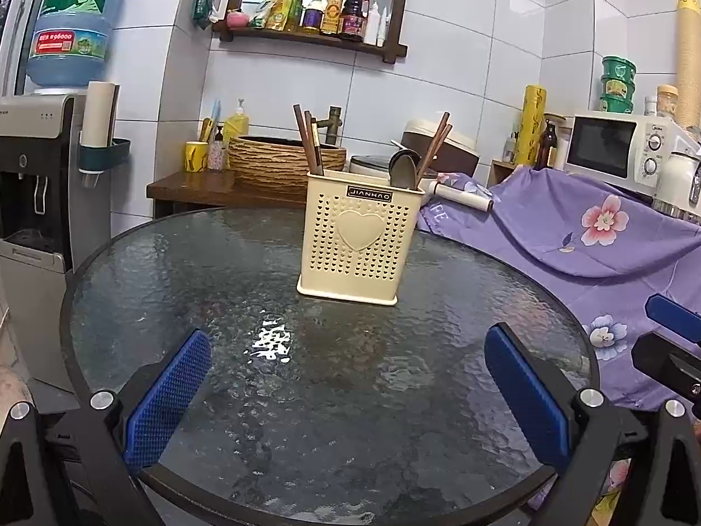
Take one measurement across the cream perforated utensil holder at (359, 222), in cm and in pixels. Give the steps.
Real size: about 13.1 cm
Edges: (304, 230), (409, 245)
Apparent size = sqrt((409 - 304)^2 + (245 - 230)^2) = 106 px
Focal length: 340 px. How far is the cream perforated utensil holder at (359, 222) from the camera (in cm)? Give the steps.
Depth = focal length * real size / apparent size = 340 * 13.1 / 106 = 42.0 cm
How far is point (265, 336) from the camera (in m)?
0.338
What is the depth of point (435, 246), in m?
0.736
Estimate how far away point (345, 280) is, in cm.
43.8
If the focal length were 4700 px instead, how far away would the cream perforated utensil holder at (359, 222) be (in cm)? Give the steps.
Depth = focal length * real size / apparent size = 4700 * 13.1 / 106 = 580.8 cm
